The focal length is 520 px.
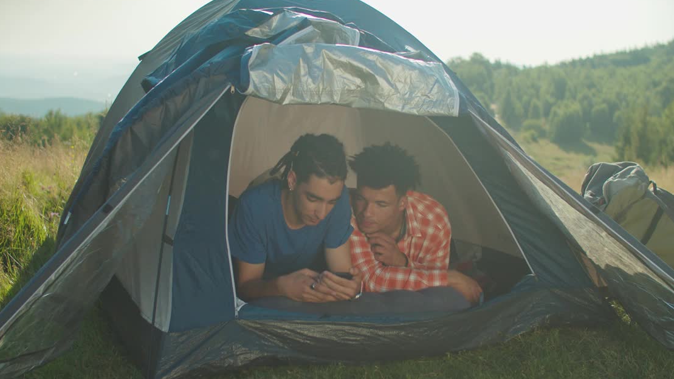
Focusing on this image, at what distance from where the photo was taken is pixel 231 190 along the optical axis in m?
3.45

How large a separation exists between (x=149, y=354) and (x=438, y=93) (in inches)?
64.1

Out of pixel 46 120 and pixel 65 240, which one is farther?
pixel 46 120

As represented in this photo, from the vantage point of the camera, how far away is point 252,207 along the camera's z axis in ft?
8.18

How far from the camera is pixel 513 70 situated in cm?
7836

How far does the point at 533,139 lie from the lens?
59.9 m

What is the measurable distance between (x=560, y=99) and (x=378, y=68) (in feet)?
234

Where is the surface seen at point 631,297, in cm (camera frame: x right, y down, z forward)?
(136, 50, 240)

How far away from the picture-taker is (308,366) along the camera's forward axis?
2.35m

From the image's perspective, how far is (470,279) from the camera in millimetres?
2733

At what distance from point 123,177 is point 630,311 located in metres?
2.34

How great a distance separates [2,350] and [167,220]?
0.84 metres

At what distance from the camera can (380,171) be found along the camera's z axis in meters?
2.83

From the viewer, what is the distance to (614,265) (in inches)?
91.4

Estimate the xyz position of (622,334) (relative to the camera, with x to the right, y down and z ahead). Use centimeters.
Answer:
(145, 74, 264)

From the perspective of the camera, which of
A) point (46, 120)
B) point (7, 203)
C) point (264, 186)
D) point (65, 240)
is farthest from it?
point (46, 120)

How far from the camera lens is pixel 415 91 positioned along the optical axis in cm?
213

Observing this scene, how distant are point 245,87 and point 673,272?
71.1 inches

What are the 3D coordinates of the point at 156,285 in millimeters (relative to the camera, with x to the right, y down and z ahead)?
(-796, 425, 2287)

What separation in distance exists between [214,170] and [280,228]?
0.43 metres

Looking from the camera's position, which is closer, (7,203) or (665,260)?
(665,260)

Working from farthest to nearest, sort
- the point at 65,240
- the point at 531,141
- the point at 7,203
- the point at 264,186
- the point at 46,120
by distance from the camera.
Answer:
the point at 531,141, the point at 46,120, the point at 7,203, the point at 264,186, the point at 65,240
